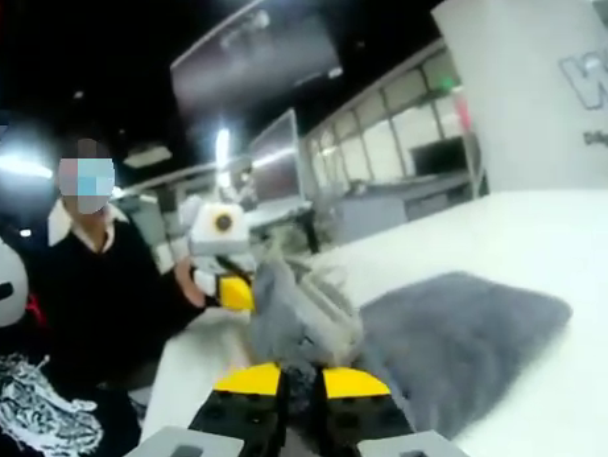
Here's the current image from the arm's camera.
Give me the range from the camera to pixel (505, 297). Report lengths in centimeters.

About 22.0 centimeters.

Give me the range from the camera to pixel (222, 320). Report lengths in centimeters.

About 41.9 centimeters.

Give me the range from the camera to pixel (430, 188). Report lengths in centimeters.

About 223.9 centimeters.

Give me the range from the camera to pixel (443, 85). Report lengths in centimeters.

About 306.3 centimeters.

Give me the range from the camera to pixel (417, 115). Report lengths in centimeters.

About 368.6 centimeters.

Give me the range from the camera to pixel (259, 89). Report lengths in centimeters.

About 70.3 centimeters.

